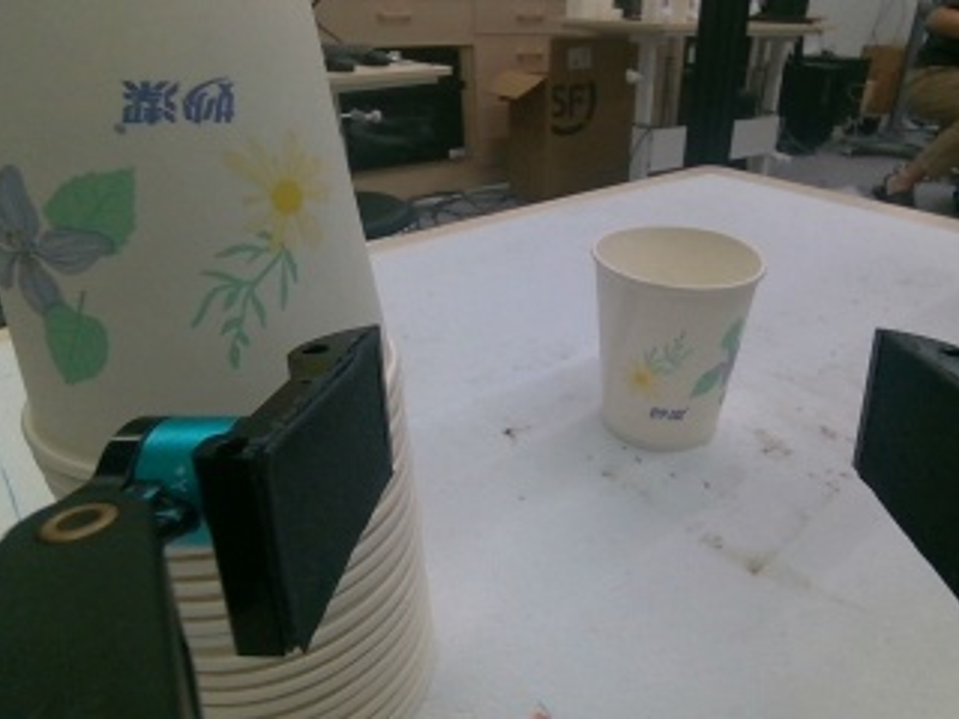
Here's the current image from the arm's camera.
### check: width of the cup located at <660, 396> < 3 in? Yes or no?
Yes.

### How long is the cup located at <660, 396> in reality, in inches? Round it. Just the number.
4

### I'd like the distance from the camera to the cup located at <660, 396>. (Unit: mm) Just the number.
267

